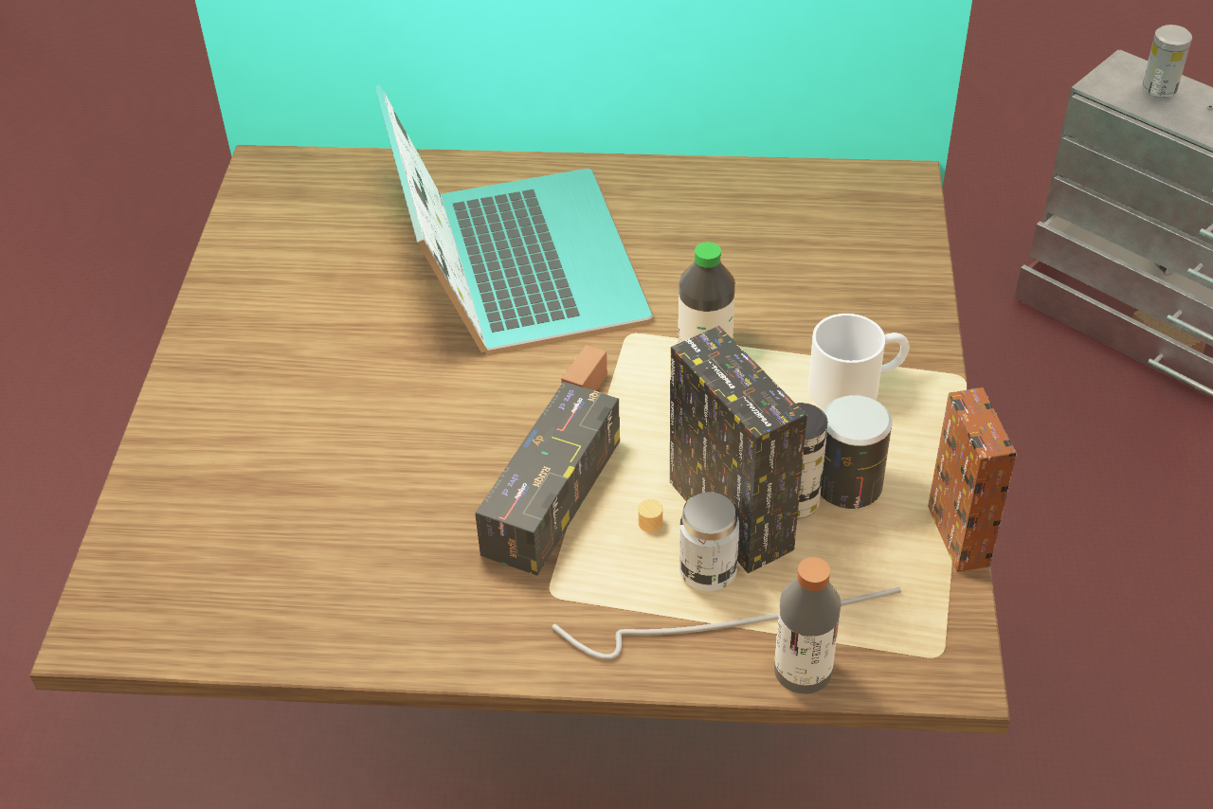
camera range to the laptop near (521, 253): 6.7 ft.
point (620, 746) or the bottle near (807, 629) in front: The bottle near (807, 629).
distance camera to the box near (548, 478): 5.5 ft.
